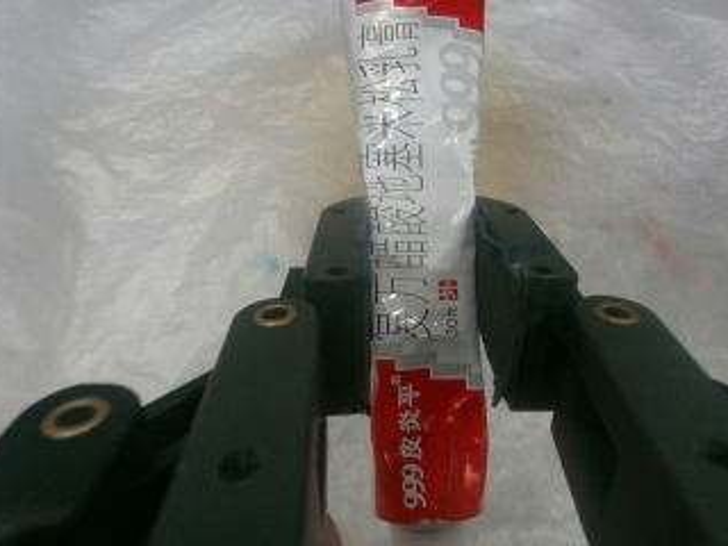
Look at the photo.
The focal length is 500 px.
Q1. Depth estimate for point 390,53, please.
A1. Relative to the camera, point 390,53 sits at a depth of 0.098 m.

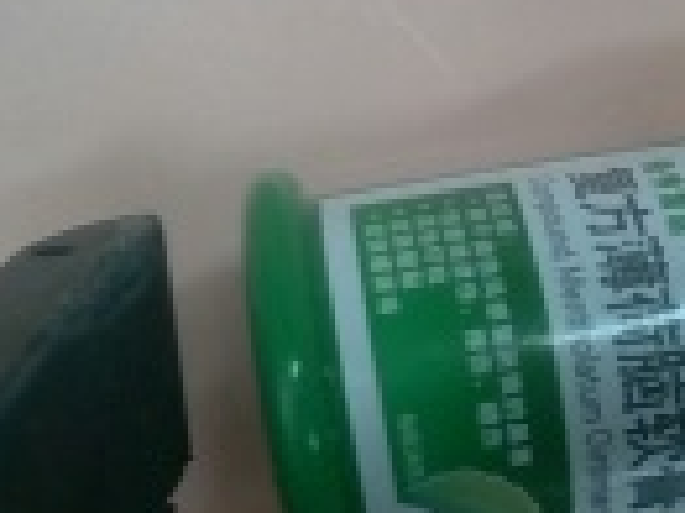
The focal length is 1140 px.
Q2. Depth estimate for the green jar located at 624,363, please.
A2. Relative to the camera, the green jar located at 624,363 sits at a depth of 0.079 m.

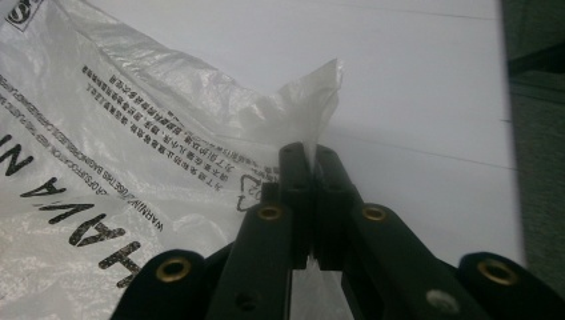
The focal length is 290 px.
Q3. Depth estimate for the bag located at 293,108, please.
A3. Relative to the camera, the bag located at 293,108 sits at a depth of 0.126 m.

